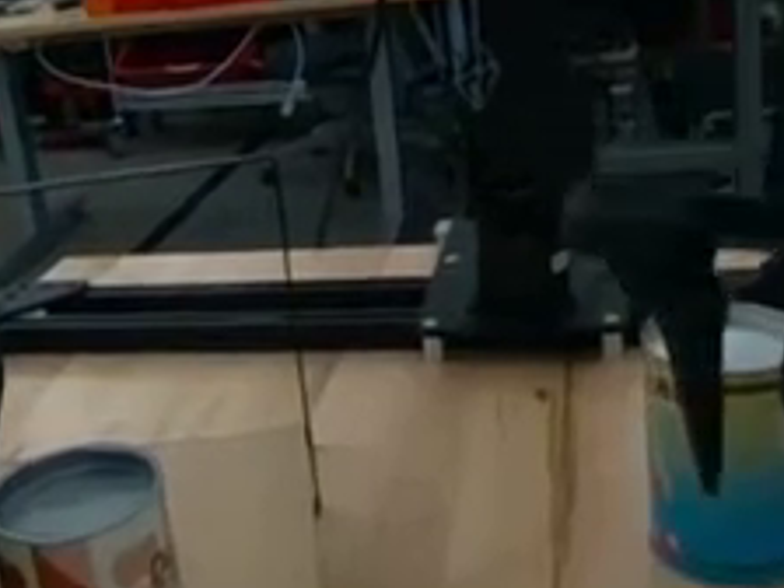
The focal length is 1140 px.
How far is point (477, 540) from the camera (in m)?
0.52
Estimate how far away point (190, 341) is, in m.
0.75
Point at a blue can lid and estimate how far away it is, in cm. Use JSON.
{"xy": [75, 495], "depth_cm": 40.3}
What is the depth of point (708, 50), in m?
2.87
